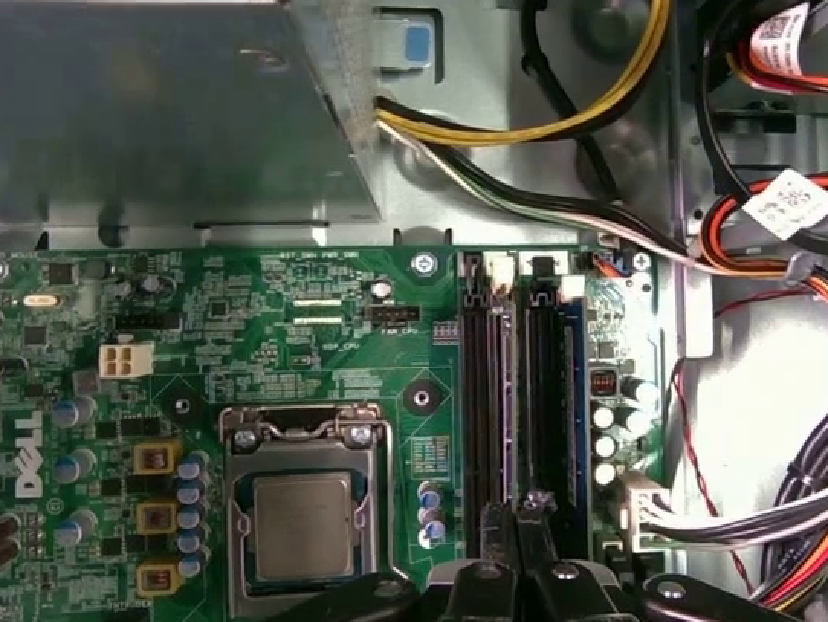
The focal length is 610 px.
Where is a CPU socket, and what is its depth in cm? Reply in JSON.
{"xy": [303, 523], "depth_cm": 18.7}
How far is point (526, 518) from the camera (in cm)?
13.1
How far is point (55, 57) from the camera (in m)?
0.066
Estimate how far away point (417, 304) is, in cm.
19.7
